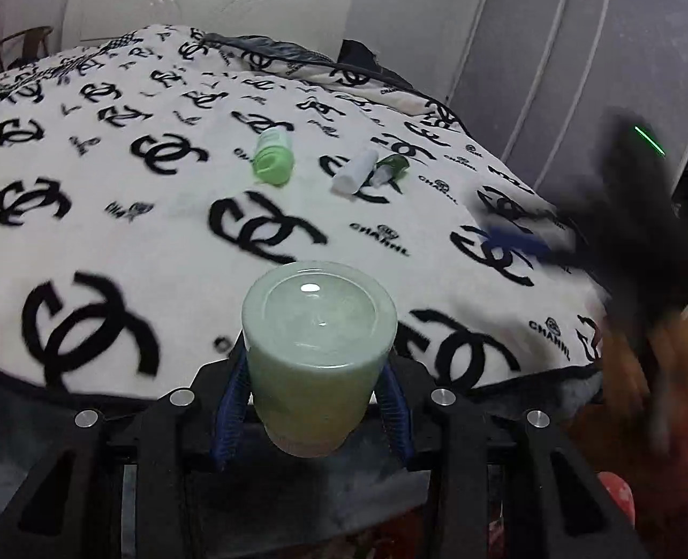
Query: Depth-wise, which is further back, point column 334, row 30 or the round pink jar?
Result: not in view
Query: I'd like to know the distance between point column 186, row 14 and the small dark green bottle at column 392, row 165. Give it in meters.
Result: 1.83
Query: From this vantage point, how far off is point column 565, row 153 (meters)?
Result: 1.56
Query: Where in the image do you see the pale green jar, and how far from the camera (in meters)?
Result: column 318, row 348, 0.08 m
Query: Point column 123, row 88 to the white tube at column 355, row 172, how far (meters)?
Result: 0.57
